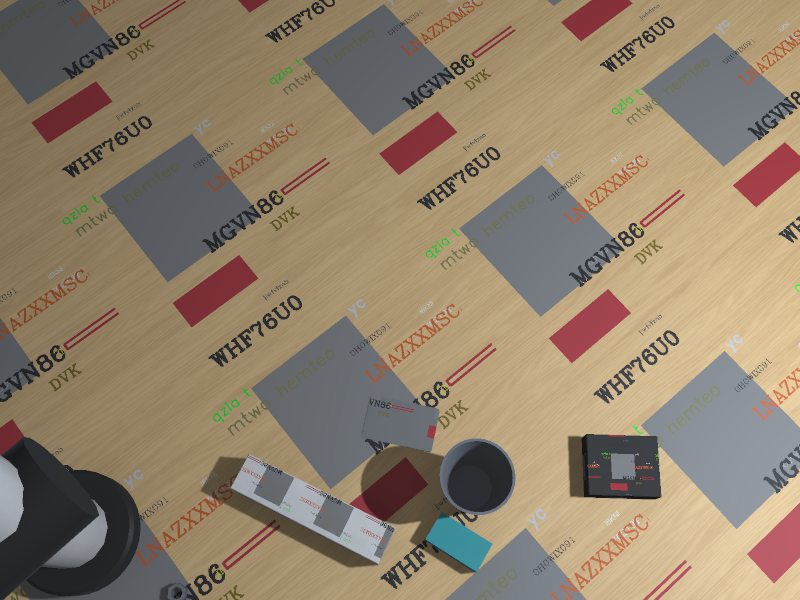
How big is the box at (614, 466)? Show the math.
True size ≈ 8.9 cm
Edges: (583, 465), (659, 468)
Apparent size = √((659 - 583)² + (468 - 465)²) = 76 px
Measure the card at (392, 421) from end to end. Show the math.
True size ≈ 8.6 cm
Edges: (366, 416), (435, 430)
Apparent size = √((435 - 366)² + (430 - 416)²) = 70 px
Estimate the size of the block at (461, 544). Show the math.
True size ≈ 6.7 cm
Edges: (433, 526), (484, 558)
Apparent size = √((484 - 433)² + (558 - 526)²) = 60 px
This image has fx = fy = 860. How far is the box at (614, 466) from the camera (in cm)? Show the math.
Distance = focal length · true size / apparent size = 860 · 8.9 / 76 = 100.7 cm
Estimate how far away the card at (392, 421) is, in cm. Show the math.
Distance = focal length · true size / apparent size = 860 · 8.6 / 70 = 105.7 cm
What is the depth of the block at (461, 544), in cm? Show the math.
Distance = focal length · true size / apparent size = 860 · 6.7 / 60 = 96.0 cm
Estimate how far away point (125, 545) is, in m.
0.957
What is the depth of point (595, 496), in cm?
100.2
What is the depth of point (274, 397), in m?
1.050
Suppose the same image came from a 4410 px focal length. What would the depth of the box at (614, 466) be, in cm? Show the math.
Distance = focal length · true size / apparent size = 4410 · 8.9 / 76 = 516.4 cm
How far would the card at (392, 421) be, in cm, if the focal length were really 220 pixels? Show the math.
Distance = focal length · true size / apparent size = 220 · 8.6 / 70 = 27.0 cm
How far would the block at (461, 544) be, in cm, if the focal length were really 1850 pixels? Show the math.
Distance = focal length · true size / apparent size = 1850 · 6.7 / 60 = 206.6 cm
